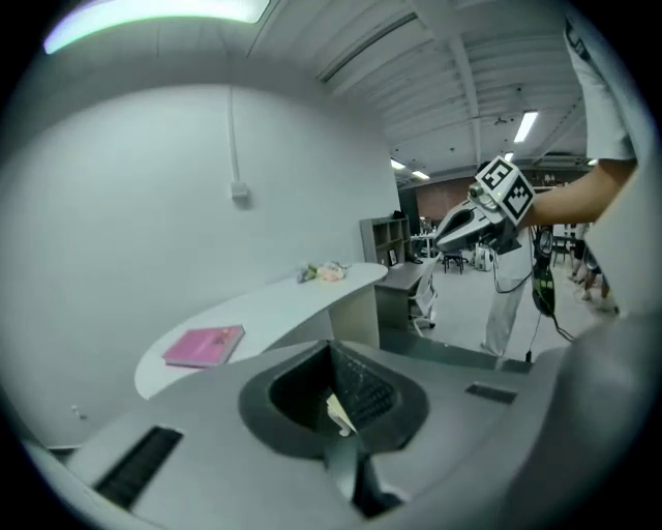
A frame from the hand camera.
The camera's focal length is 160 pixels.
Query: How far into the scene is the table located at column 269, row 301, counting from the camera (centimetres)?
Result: 66.0 cm
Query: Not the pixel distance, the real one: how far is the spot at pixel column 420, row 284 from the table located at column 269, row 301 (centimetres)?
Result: 122.1 cm
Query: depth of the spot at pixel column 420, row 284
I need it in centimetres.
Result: 125.6 cm
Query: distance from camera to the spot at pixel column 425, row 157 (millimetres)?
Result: 3233 mm
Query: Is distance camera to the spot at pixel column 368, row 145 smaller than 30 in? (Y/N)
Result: N
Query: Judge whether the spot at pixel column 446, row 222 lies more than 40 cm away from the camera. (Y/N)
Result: N
